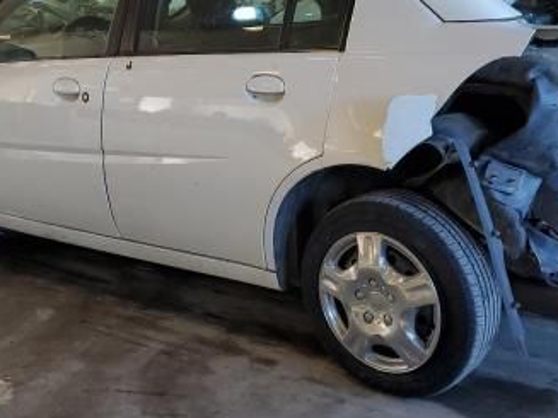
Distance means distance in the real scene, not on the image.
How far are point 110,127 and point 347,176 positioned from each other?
979mm

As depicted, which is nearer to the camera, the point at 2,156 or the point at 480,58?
the point at 480,58

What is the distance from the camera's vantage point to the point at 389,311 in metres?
2.61

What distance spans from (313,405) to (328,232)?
574 millimetres

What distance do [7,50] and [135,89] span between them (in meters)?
0.89

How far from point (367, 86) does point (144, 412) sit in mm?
1311

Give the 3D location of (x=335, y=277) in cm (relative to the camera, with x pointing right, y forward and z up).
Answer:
(19, 271, -23)

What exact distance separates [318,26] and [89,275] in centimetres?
192

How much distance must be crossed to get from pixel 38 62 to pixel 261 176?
1259 millimetres

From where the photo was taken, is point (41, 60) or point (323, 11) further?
point (41, 60)

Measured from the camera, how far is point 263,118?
268 centimetres

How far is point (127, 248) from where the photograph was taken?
333cm

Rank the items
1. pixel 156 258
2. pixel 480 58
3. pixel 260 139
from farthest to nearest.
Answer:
1. pixel 156 258
2. pixel 260 139
3. pixel 480 58

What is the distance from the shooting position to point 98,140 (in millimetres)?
3162

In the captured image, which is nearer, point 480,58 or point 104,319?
point 480,58

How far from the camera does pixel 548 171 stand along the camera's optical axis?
7.81ft

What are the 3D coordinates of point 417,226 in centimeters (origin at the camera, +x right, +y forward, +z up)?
(43, 245, -5)

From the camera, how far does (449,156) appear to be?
94.3 inches

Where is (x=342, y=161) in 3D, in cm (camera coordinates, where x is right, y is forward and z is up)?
(20, 255, 15)

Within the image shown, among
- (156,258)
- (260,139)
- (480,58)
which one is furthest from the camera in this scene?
(156,258)

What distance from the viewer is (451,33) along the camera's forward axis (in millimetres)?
2362

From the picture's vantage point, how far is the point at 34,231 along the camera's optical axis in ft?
12.2

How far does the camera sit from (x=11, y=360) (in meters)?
3.13
